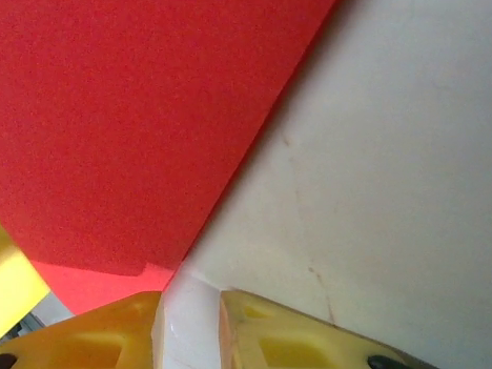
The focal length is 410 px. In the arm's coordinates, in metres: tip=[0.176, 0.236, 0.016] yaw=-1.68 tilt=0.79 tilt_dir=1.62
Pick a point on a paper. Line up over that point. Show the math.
Paper: pixel (146, 68)
Going straight down, the gripper lands at: (215, 291)
Gap right in the picture ≈ -0.007 m
Gap up in the picture ≈ 0.057 m
Picture right, in the arm's axes = (cos(yaw), sin(yaw)) = (cos(-1.68), sin(-1.68)) = (-0.109, -0.994)
Picture up, in the arm's axes = (-sin(yaw), cos(yaw)) = (0.994, -0.109)
Move = gap right * picture right + gap up * picture up = -0.007 * (-0.109, -0.994) + 0.057 * (0.994, -0.109) = (0.057, 0.001) m
Target = tip + move = (0.176, 0.236) + (0.057, 0.001) = (0.233, 0.237) m
Length of the move = sqrt(0.057^2 + 0.001^2) = 0.057 m
Lined up already (within 0.02 m)? 0.057 >= 0.02, so no
